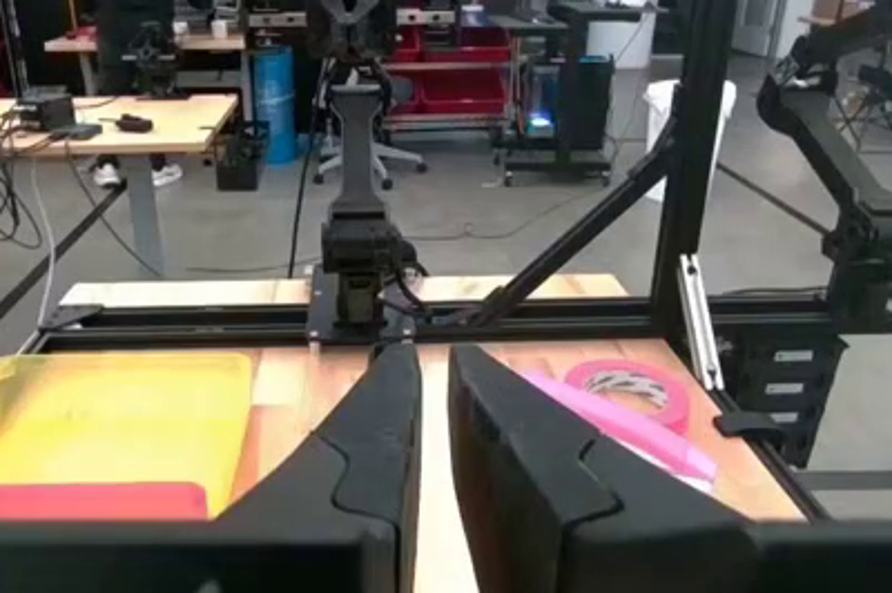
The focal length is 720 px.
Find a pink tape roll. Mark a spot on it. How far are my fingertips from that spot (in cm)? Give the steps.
Where the fingertips would meet: at (438, 383), depth ≈ 11.0 cm
Pink tape roll: at (600, 375), depth ≈ 76.3 cm
Forward = object depth − fingertip depth = 76.3 − 11.0 = 65.3 cm
Right of the fingertips ≈ 23.2 cm
Down from the fingertips ≈ 10.7 cm
Straight-line distance = √(forward² + right² + down²) = √(65.3² + 23.2² + 10.7²) = 70.1 cm
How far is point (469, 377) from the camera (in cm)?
9.2
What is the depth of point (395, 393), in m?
0.086
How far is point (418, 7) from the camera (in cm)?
380.2
